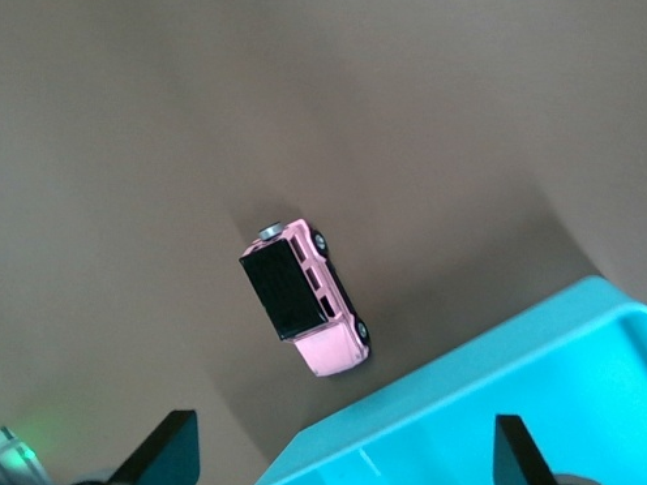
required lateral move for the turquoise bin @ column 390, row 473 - Right.
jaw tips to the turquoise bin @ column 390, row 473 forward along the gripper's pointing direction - 10 in.
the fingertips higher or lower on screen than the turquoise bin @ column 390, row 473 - Higher.
